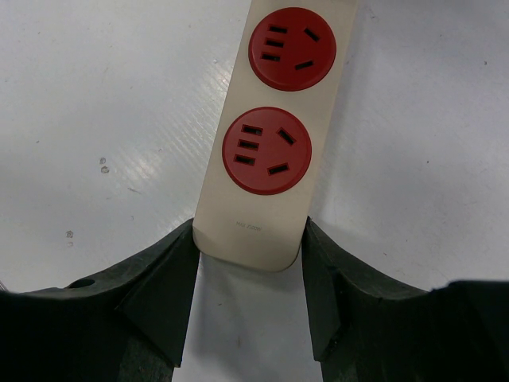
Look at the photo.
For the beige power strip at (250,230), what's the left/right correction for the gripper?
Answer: right: 0.1 cm
